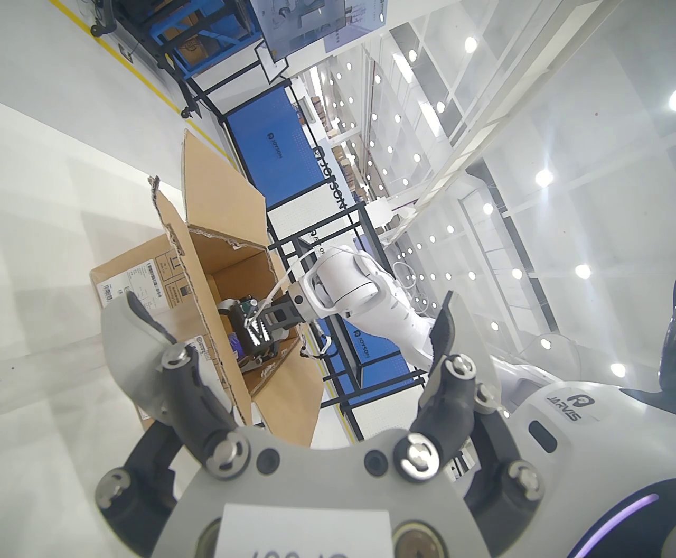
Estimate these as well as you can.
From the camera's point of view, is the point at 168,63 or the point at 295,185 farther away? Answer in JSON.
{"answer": "point at 295,185"}

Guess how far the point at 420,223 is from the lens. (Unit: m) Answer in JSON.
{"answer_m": 6.1}

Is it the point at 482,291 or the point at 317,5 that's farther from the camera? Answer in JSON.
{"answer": "point at 482,291"}

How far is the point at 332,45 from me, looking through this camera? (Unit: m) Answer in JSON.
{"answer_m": 3.0}

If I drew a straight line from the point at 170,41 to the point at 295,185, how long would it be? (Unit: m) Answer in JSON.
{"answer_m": 1.8}

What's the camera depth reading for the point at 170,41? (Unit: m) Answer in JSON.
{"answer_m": 2.1}

